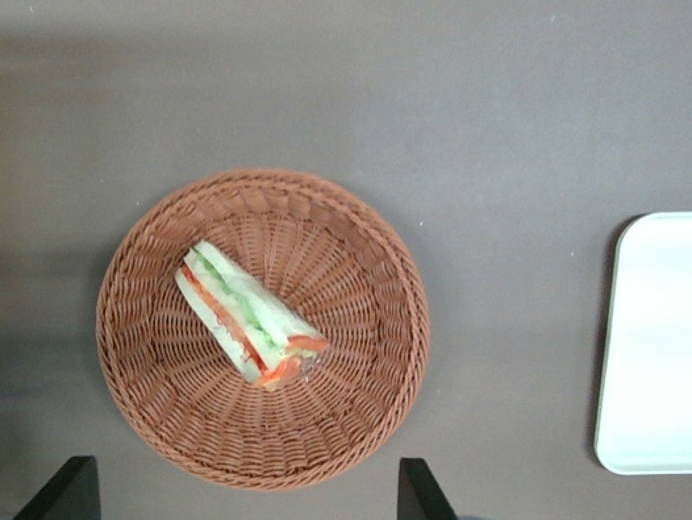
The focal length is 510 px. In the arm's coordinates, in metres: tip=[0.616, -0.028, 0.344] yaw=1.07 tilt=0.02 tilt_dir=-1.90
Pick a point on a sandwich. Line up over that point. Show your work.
Sandwich: pixel (247, 312)
Going straight down, the gripper lands at: (280, 317)
Offset right in the image ~ -0.026 m
Offset up in the image ~ 0.003 m
Image right, in the arm's axes = (cos(yaw), sin(yaw)) = (cos(1.07), sin(1.07)) = (0.480, 0.877)
Image up, in the arm's axes = (-sin(yaw), cos(yaw)) = (-0.877, 0.480)
Move = offset right * image right + offset up * image up = -0.026 * (0.480, 0.877) + 0.003 * (-0.877, 0.480) = (-0.015, -0.021) m
New position = tip + move = (0.616, -0.028) + (-0.015, -0.021) = (0.601, -0.049) m
Length of the move = sqrt((-0.015)**2 + (-0.021)**2) = 0.026 m
Already lined up (within 0.02 m)? 0.026 >= 0.02, so no
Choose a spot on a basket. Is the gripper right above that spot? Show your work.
Basket: pixel (149, 374)
Going straight down, the gripper lands at: (280, 317)
Offset right in the image ~ -0.130 m
Offset up in the image ~ -0.072 m
Image right, in the arm's axes = (cos(yaw), sin(yaw)) = (cos(1.07), sin(1.07)) = (0.480, 0.877)
Image up, in the arm's axes = (-sin(yaw), cos(yaw)) = (-0.877, 0.480)
Move = offset right * image right + offset up * image up = -0.130 * (0.480, 0.877) + (-0.072) * (-0.877, 0.480) = (0.001, -0.149) m
New position = tip + move = (0.616, -0.028) + (0.001, -0.149) = (0.617, -0.177) m
Length of the move = sqrt(0.001**2 + (-0.149)**2) = 0.149 m
Lined up (within 0.02 m)? 0.149 >= 0.02, so no
